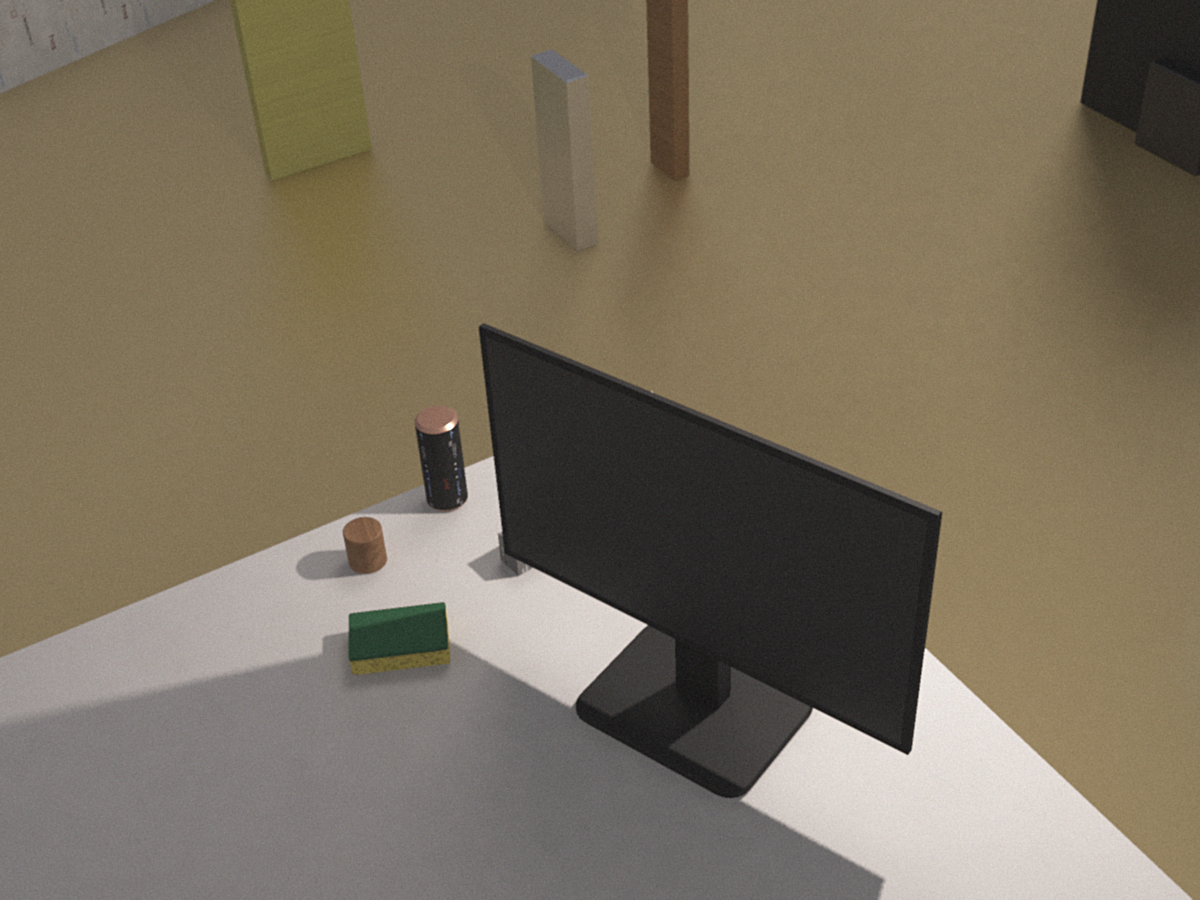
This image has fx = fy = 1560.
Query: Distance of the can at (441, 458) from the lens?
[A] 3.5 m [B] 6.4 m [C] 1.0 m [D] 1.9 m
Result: D
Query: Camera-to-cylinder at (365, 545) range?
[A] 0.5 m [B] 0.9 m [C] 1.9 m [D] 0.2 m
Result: C
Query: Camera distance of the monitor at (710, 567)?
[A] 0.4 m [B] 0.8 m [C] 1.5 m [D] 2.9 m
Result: C
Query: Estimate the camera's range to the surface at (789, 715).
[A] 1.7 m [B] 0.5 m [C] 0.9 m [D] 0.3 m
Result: A
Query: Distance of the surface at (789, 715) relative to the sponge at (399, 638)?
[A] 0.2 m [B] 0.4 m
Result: B
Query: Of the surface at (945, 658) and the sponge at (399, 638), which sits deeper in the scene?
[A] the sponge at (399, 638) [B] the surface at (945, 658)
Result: B
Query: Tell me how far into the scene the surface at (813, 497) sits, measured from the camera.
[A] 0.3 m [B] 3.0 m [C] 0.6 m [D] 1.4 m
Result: D
